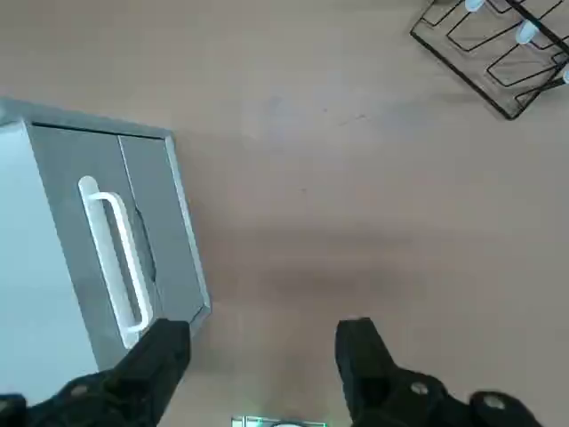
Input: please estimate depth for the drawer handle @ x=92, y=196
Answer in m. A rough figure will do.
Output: 0.37 metres
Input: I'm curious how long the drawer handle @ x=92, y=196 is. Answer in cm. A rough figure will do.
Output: 17 centimetres
